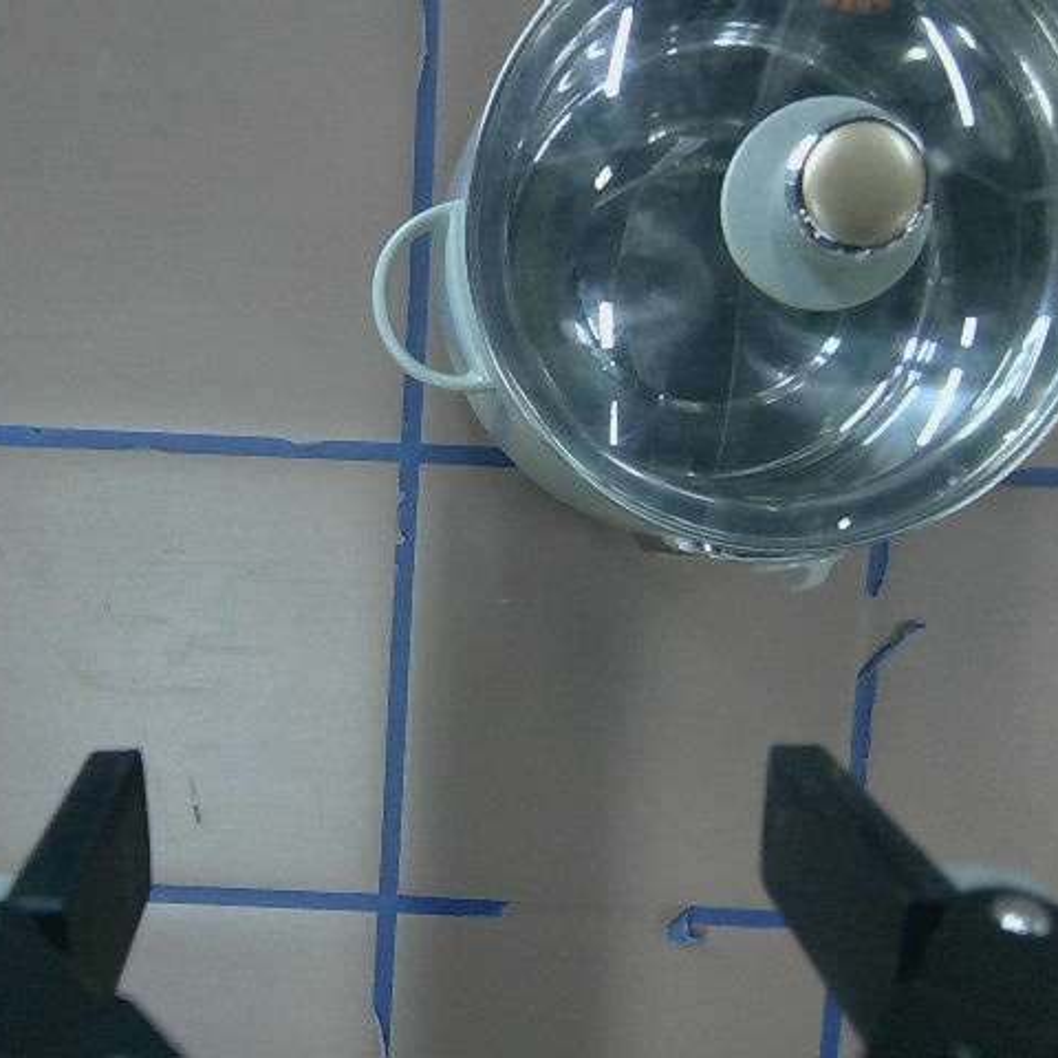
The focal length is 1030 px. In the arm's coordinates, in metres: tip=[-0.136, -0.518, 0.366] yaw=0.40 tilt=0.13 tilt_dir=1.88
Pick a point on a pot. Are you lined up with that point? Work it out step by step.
Pot: pixel (750, 236)
Going straight down, the gripper lands at: (411, 549)
Offset right in the image ≈ 0.110 m
Offset up in the image ≈ 0.119 m
Image right, in the arm's axes = (cos(yaw), sin(yaw)) = (cos(0.40), sin(0.40)) = (0.921, 0.389)
Image up, in the arm's axes = (-sin(yaw), cos(yaw)) = (-0.389, 0.921)
Move = offset right · image right + offset up · image up = 0.110 · (0.921, 0.389) + 0.119 · (-0.389, 0.921) = (0.055, 0.152) m
New position = tip + move = (-0.136, -0.518) + (0.055, 0.152) = (-0.081, -0.366) m
Distance to move = √(0.055² + 0.152²) = 0.162 m
Lined up (within 0.02 m)? 0.162 ≥ 0.02, so no
